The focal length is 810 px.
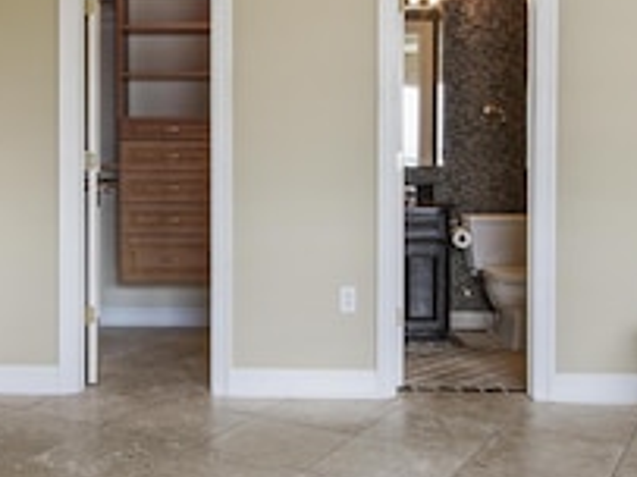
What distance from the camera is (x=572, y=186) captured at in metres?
3.80

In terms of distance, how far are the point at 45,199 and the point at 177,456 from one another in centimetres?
135

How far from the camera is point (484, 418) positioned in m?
3.69

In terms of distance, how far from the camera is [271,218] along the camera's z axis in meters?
3.78

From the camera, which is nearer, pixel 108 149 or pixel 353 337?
pixel 353 337

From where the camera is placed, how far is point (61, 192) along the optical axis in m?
3.68

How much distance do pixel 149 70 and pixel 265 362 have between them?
6.98 ft

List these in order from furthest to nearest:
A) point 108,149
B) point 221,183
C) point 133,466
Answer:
point 108,149
point 221,183
point 133,466

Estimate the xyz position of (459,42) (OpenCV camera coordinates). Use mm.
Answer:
(880, -1284, 5186)

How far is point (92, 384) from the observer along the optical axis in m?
3.93

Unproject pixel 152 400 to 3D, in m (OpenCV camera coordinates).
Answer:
(-0.78, 0.71, 3.75)

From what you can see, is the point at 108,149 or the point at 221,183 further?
the point at 108,149

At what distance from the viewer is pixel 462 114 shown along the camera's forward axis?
525 cm

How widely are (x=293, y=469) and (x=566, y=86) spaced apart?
2.04 m

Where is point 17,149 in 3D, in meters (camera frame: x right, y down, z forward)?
(-1.43, -0.43, 3.65)

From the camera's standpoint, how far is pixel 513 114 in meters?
5.25

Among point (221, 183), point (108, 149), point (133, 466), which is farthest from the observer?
point (108, 149)

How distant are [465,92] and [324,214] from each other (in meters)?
1.89

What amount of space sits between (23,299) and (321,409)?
1.46 meters

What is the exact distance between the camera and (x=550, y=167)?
377cm

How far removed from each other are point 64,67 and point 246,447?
1.84 m

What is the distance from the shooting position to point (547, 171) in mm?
3769
